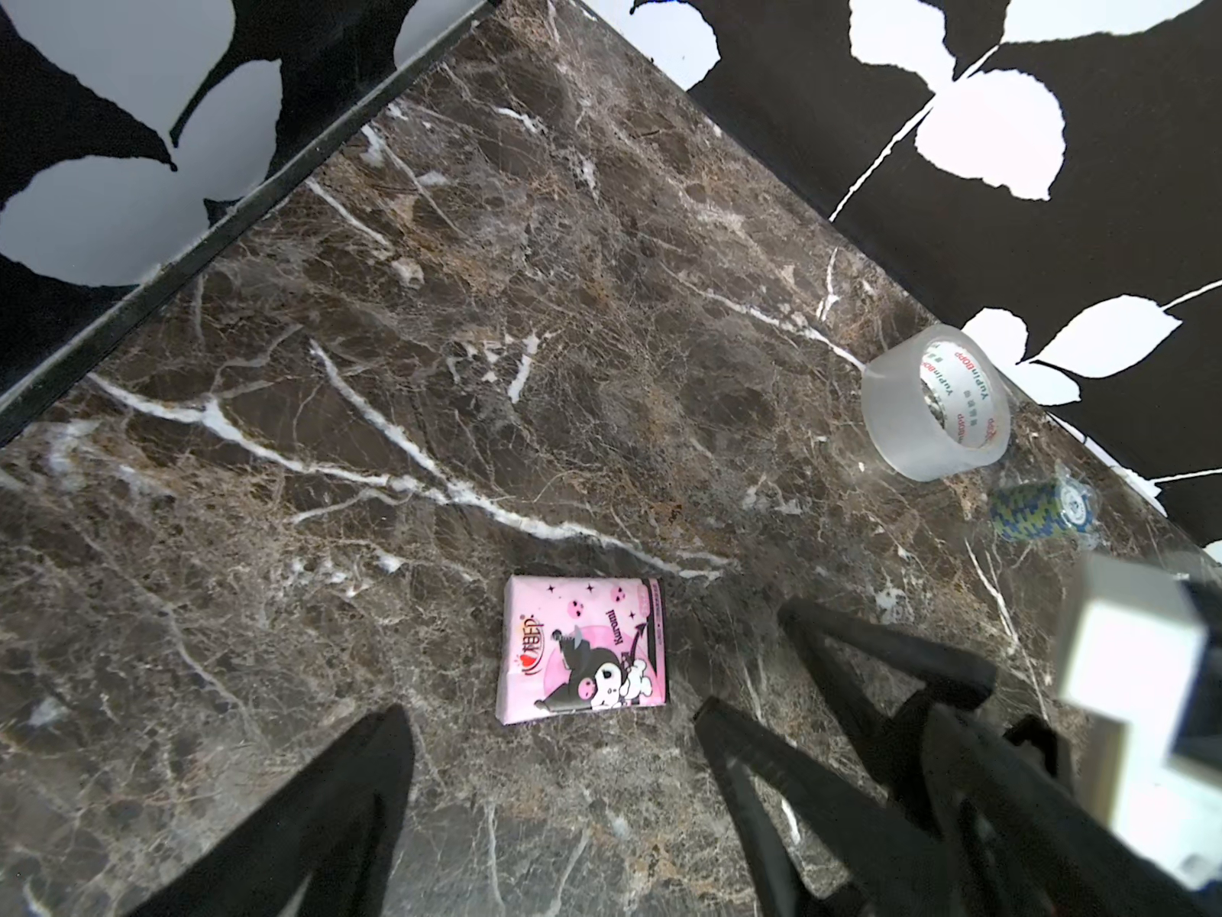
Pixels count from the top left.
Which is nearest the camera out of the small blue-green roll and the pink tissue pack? The pink tissue pack.
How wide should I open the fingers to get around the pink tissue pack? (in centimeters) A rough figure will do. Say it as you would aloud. Seven centimetres.
